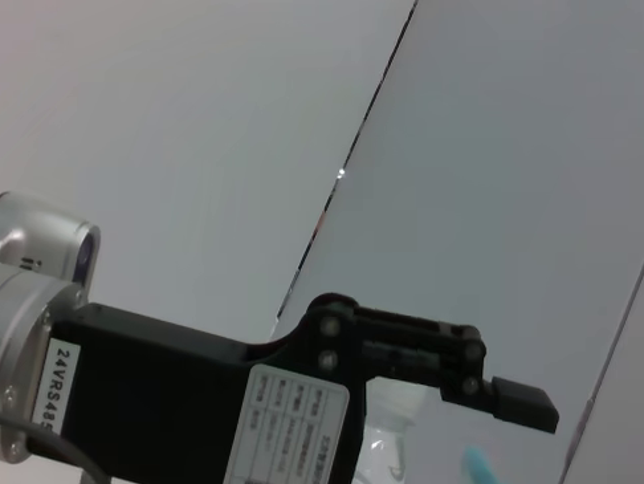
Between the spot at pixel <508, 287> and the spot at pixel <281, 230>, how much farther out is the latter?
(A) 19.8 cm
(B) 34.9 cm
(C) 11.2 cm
(A) 19.8 cm

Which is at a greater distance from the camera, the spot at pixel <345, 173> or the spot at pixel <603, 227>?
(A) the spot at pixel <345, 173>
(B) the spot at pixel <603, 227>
(A) the spot at pixel <345, 173>

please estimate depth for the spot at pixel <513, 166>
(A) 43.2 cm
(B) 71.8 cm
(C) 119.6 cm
(B) 71.8 cm

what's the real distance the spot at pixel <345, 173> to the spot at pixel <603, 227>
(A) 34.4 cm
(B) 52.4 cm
(A) 34.4 cm

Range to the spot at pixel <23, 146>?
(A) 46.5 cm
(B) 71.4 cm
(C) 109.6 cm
(B) 71.4 cm

